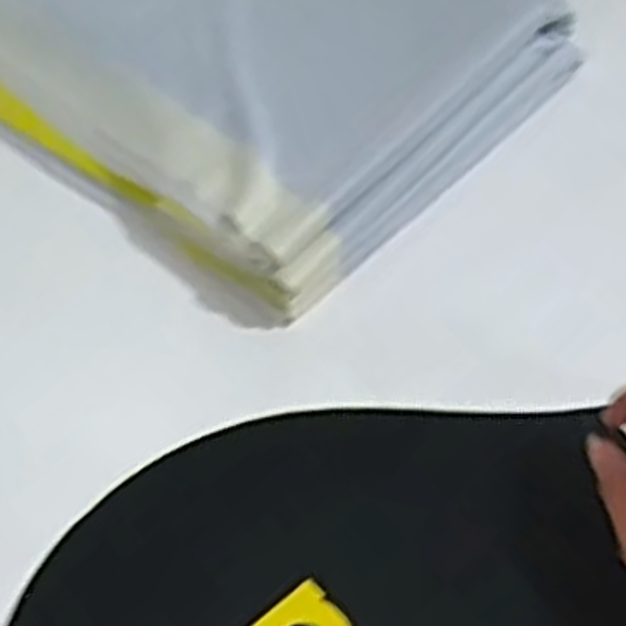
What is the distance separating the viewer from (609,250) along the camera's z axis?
69.8cm

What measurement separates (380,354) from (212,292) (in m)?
0.107

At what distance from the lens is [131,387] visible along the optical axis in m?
0.658

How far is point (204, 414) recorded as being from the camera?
64.7cm

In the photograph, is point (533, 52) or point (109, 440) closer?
point (109, 440)

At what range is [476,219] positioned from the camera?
711mm

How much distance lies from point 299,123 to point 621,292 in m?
0.223

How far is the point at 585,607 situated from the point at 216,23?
1.435 ft

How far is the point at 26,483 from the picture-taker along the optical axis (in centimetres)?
62.5

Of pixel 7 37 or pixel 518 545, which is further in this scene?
pixel 7 37

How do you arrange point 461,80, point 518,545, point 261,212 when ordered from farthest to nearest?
1. point 461,80
2. point 261,212
3. point 518,545

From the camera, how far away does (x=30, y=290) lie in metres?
0.691

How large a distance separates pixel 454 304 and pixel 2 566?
305mm

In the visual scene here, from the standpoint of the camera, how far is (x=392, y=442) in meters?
0.592

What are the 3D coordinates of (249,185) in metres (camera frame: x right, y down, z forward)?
(-0.037, -0.075, 0.651)

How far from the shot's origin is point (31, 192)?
716 mm

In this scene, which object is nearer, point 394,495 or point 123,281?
point 394,495

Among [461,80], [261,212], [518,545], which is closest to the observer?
[518,545]

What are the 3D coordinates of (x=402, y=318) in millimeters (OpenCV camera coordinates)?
(55, 3, 676)

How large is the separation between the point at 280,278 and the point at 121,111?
0.585 feet

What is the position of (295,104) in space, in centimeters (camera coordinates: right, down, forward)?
(-1.1, -12.8, 68.6)

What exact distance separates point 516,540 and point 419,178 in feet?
0.778

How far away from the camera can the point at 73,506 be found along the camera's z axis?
615 millimetres
